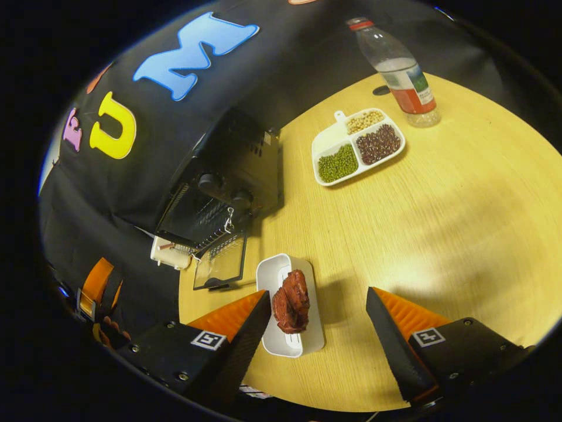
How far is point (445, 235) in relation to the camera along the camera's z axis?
0.427 feet

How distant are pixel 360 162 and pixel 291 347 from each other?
1.031ft

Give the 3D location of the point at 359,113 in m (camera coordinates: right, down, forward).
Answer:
(0.132, -0.203, 0.273)

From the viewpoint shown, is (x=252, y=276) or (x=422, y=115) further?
(x=252, y=276)

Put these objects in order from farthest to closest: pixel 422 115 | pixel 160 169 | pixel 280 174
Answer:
1. pixel 160 169
2. pixel 280 174
3. pixel 422 115

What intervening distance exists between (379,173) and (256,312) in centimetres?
22.9

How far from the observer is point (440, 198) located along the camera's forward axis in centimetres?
14.7

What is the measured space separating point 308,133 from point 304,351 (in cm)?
46.0

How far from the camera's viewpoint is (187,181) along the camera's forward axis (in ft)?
0.920

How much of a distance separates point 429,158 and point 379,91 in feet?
0.833

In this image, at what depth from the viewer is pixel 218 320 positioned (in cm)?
9.5

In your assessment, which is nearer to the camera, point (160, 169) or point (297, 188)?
point (297, 188)

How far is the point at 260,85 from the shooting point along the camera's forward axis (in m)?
0.392

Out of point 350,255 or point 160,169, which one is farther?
point 160,169

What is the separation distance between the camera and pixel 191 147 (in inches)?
22.56

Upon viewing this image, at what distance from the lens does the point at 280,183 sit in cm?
39.3

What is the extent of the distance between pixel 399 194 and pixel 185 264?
2.582 feet

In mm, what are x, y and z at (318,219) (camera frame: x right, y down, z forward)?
(54, 14, 271)

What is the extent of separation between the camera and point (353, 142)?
26.1 cm

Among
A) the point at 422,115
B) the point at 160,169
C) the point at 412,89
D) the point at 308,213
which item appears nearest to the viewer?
the point at 412,89

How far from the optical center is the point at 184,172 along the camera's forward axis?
0.861 feet

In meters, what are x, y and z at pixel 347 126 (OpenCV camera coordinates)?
(0.110, -0.172, 0.285)

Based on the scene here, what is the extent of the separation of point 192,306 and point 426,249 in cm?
74.6
